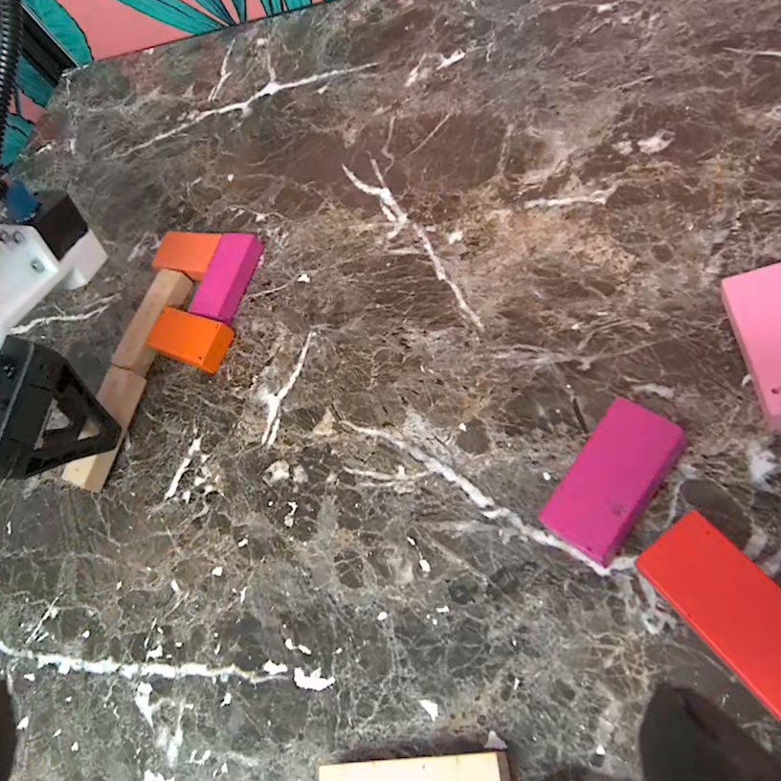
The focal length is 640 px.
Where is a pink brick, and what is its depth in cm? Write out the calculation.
Position in the image: (236, 256)
Opposite edges: (208, 318), (245, 235)
Apparent size = sqrt((245 - 208)^2 + (318 - 235)^2) = 91 px
Physical size ≈ 6.0 cm
Depth = focal length * physical size / apparent size = 640 * 6.0 / 91 = 42.2 cm
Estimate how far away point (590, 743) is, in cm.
23.8
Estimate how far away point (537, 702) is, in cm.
25.2
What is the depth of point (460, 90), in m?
0.423
